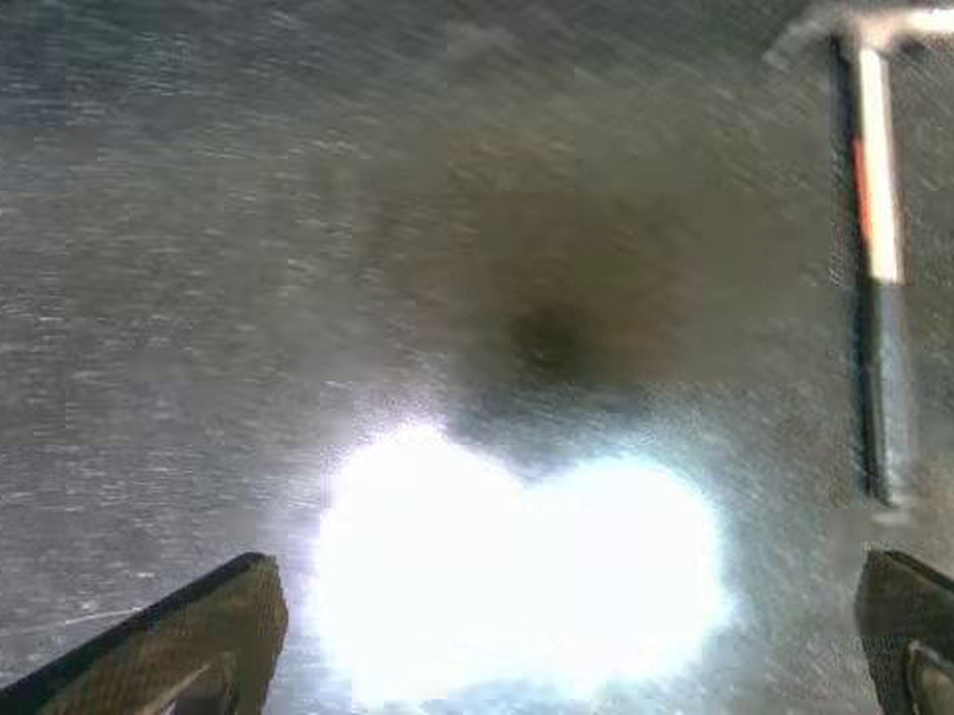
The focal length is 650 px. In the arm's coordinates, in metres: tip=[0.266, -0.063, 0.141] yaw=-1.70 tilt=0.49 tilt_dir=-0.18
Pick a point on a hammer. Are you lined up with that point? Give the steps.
Hammer: at (877, 30)
Spot straight below the gripper: (564, 445)
Offset right in the picture: about 0.113 m
Offset up in the picture: about 0.158 m
Picture right, in the arm's axes = (cos(yaw), sin(yaw)) = (cos(-1.70), sin(-1.70)) = (-0.129, -0.992)
Picture up, in the arm's axes = (-sin(yaw), cos(yaw)) = (0.992, -0.129)
Move = offset right * picture right + offset up * picture up = 0.113 * (-0.129, -0.992) + 0.158 * (0.992, -0.129) = (0.142, -0.132) m
New position = tip + move = (0.266, -0.063) + (0.142, -0.132) = (0.408, -0.195) m
Length of the move = sqrt(0.142^2 + (-0.132)^2) = 0.194 m
Lined up (within 0.02 m)? 0.194 >= 0.02, so no
